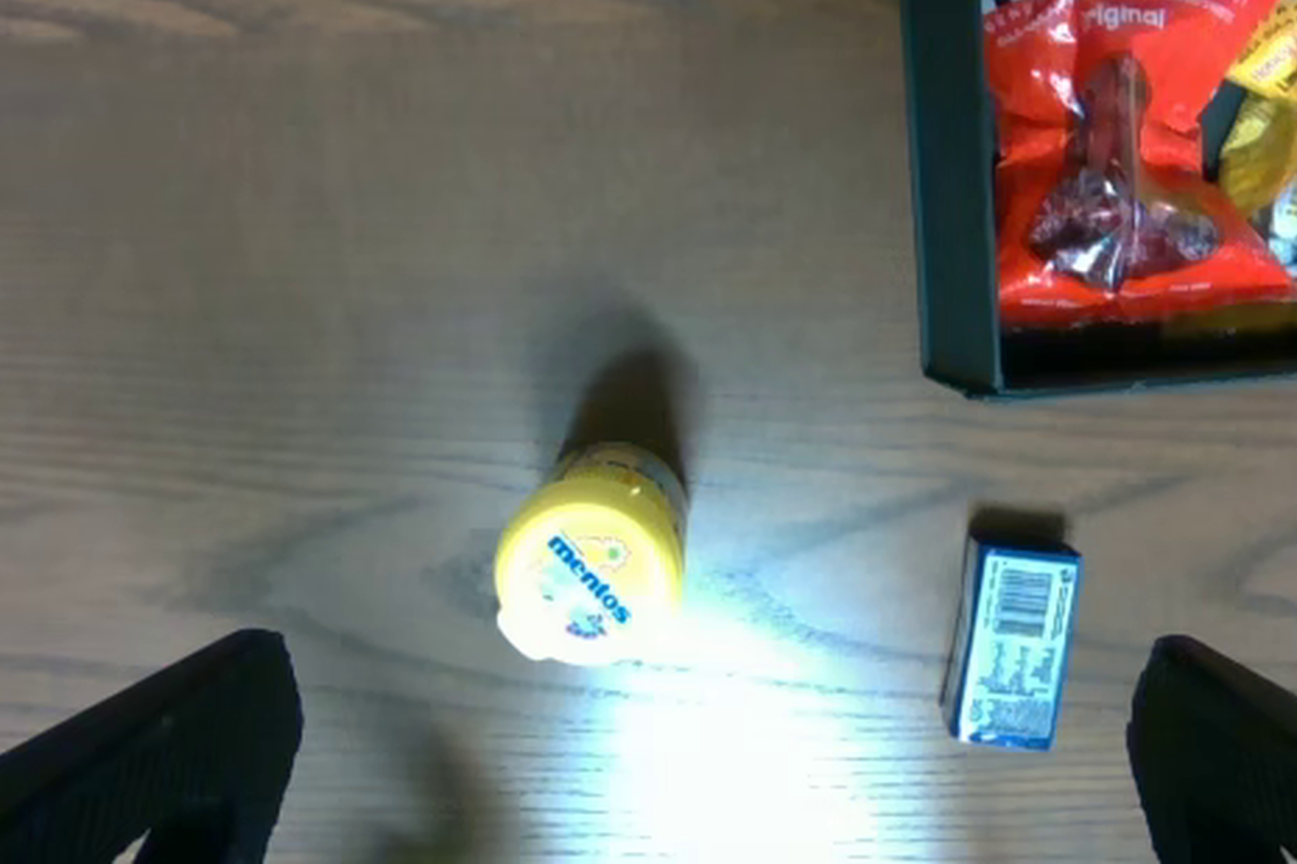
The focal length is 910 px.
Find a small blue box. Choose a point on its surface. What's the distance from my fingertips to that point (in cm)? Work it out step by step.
Where the fingertips would meet: at (696, 683), depth ≈ 9.5 cm
Small blue box: at (1018, 599), depth ≈ 33.7 cm
Forward = object depth − fingertip depth = 33.7 − 9.5 = 24.2 cm
Right of the fingertips ≈ 11.7 cm
Down from the fingertips ≈ 5.5 cm
Distance = √(forward² + right² + down²) = √(24.2² + 11.7² + 5.5²) = 27.4 cm
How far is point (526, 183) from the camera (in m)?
0.347
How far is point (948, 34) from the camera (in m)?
0.291
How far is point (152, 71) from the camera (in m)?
0.344
